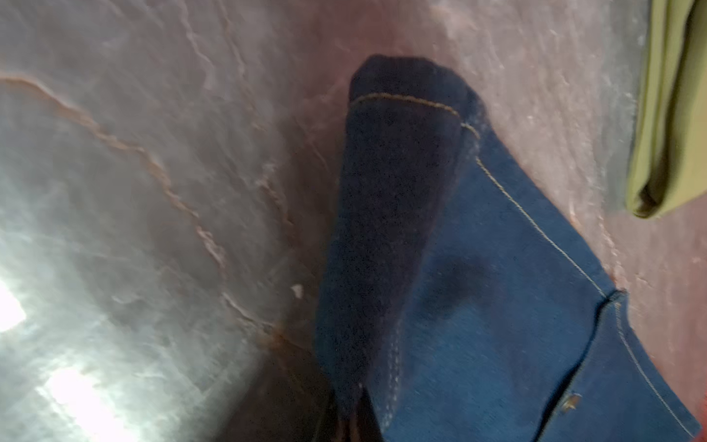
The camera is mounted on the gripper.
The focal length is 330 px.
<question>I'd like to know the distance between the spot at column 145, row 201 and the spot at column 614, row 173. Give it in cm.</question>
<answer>28.8</answer>
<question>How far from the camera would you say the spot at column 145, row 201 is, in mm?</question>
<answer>99</answer>
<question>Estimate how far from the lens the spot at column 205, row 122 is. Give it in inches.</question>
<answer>4.1</answer>
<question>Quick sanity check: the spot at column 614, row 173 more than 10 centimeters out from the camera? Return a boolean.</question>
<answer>true</answer>
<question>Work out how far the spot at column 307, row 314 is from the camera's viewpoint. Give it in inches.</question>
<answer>5.3</answer>
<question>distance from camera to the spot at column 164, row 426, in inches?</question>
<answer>4.5</answer>
